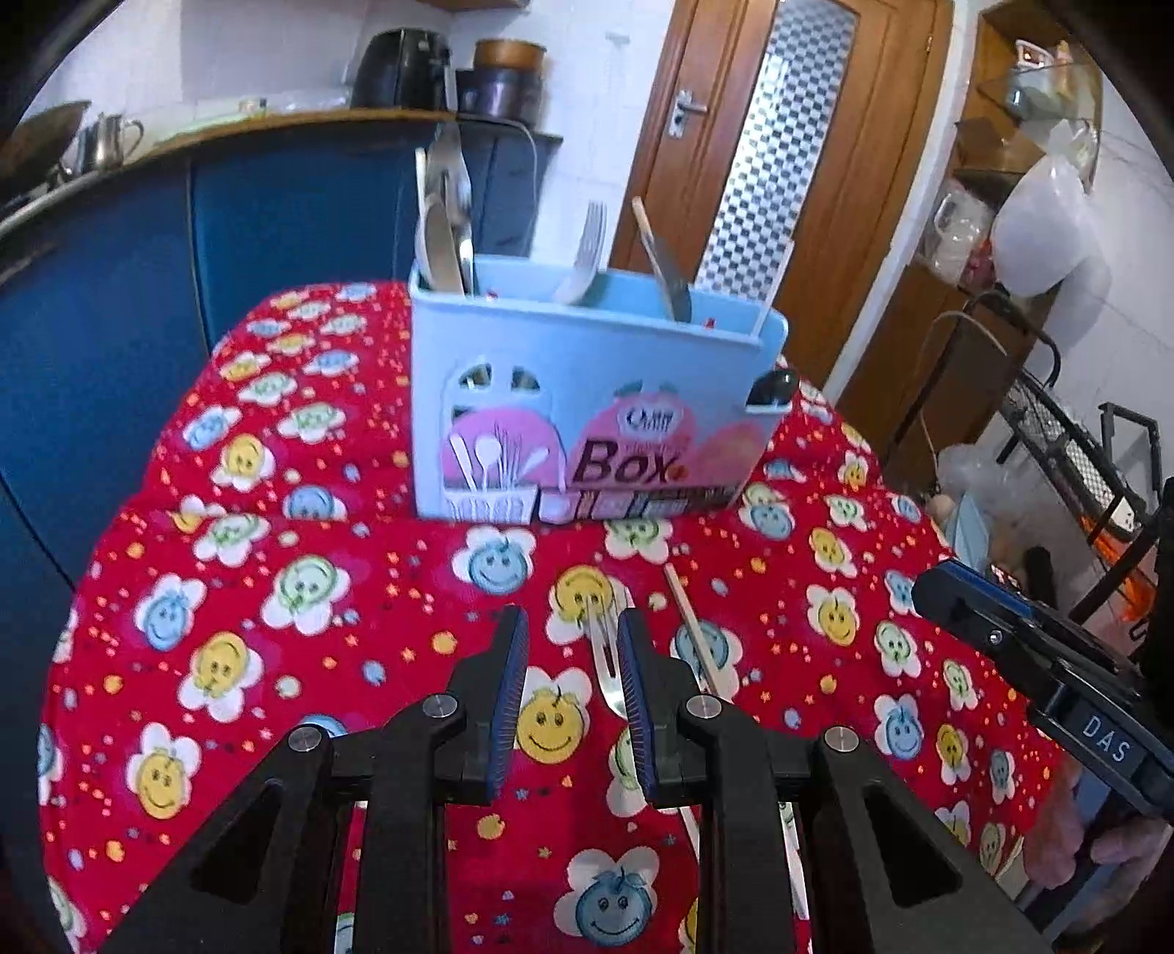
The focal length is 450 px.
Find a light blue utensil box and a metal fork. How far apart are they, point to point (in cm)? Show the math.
Light blue utensil box: pixel (601, 409), depth ~ 18.3 cm
Metal fork: pixel (585, 269), depth ~ 18.0 cm
Offset across the image ~ 6.4 cm
Depth offset = 18.3 - 18.0 = 0.3 cm
Total distance = sqrt(offset across the image**2 + depth offset**2) = sqrt(6.4**2 + 0.3**2) = 6.4 cm
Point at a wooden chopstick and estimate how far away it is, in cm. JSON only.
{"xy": [670, 571], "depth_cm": 21.3}
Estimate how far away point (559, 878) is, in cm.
11.2
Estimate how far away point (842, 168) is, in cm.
94.4
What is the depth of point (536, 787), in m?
0.135
